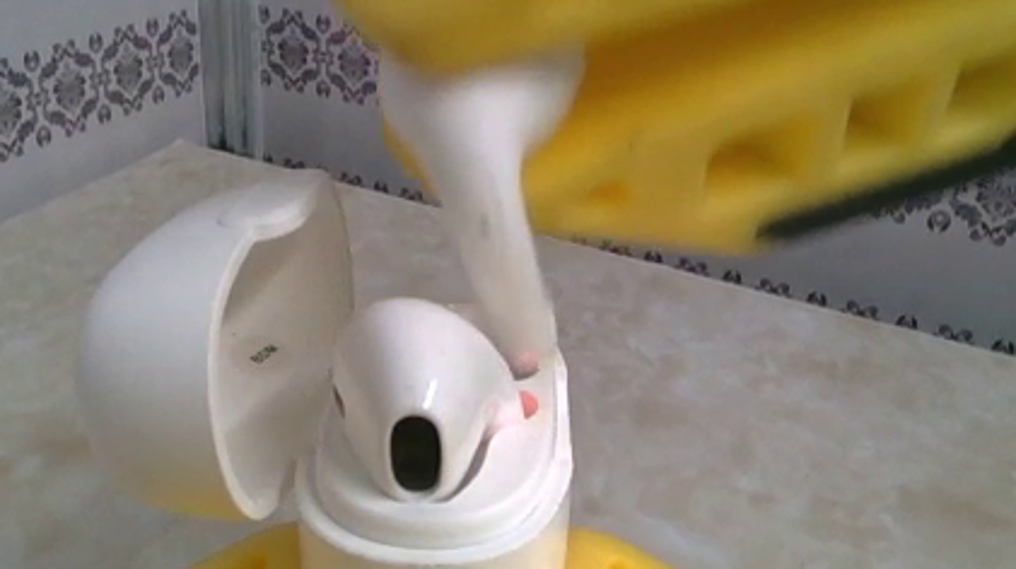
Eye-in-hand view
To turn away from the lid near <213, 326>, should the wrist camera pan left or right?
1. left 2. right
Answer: 2.
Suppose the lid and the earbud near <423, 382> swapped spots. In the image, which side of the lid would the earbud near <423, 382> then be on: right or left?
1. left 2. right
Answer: 1.
